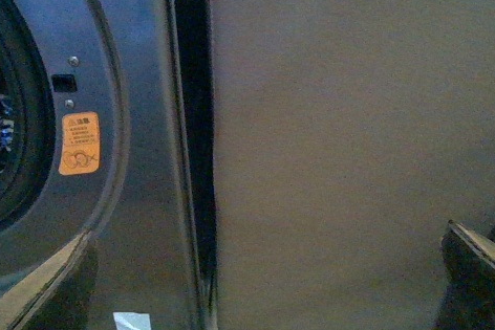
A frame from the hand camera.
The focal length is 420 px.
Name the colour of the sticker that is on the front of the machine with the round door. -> Orange.
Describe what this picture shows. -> A gripper's dark fingertips reach in at the lower corners in front of a grey front-loading laundry machine with an orange sticker, beside a large plain grey panel.
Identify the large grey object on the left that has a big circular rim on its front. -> It looks like a front-loading washer or dryer.
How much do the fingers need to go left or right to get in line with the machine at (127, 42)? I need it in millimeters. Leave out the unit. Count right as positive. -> -81
